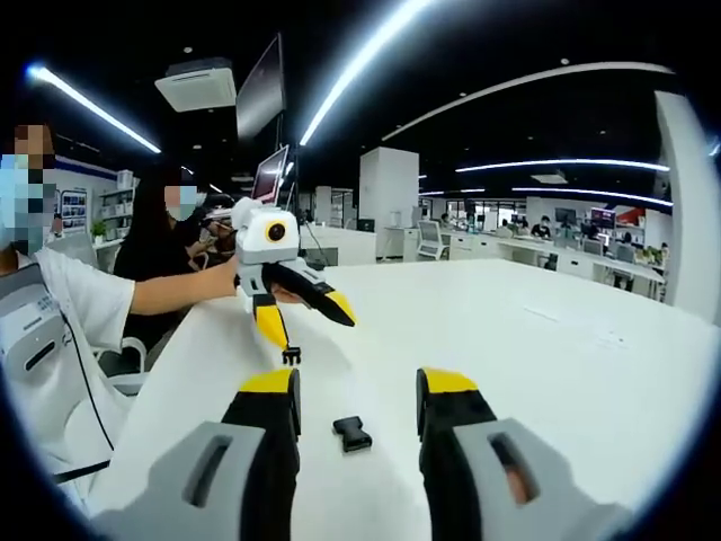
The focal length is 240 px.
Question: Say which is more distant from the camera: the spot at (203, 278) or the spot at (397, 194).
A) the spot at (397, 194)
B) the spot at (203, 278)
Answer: A) the spot at (397, 194)

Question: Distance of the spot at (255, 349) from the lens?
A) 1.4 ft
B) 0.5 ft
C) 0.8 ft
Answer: C) 0.8 ft

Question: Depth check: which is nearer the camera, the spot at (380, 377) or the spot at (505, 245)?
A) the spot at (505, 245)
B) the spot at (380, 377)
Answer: B) the spot at (380, 377)

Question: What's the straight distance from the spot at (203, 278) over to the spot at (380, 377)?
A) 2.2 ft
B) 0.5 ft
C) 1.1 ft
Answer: C) 1.1 ft

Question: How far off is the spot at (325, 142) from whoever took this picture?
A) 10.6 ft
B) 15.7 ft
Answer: B) 15.7 ft

